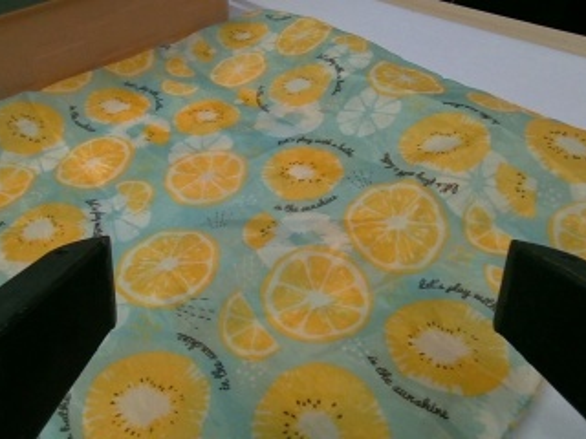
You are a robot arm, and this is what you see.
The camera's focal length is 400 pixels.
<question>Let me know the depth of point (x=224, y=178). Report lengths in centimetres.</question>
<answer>24.2 centimetres</answer>
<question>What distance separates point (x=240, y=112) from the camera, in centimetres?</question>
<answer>28.8 centimetres</answer>
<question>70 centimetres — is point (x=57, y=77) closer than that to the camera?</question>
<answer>Yep</answer>
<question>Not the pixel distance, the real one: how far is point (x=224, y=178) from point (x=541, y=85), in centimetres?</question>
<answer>25.0 centimetres</answer>
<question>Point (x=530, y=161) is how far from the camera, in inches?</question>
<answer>8.7 inches</answer>
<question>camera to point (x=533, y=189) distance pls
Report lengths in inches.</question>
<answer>8.6 inches</answer>
